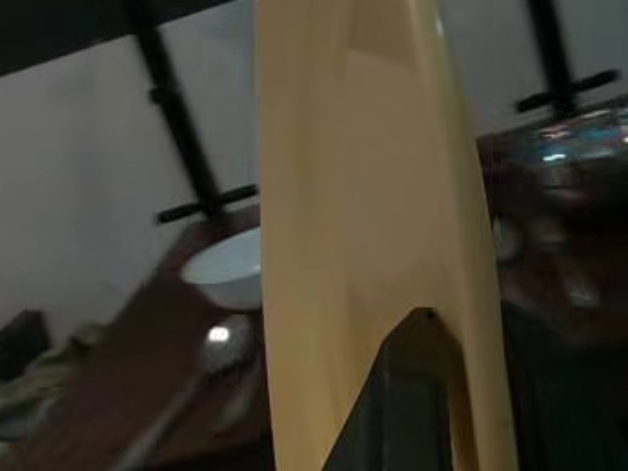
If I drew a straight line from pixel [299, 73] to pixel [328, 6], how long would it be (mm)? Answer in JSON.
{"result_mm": 28}
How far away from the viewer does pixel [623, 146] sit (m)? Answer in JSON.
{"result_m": 0.680}
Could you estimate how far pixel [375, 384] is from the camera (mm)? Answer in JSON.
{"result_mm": 83}
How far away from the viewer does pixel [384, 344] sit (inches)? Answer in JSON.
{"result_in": 3.6}
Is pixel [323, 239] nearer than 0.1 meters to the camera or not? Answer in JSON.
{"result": false}
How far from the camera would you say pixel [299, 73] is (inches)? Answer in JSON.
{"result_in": 7.1}
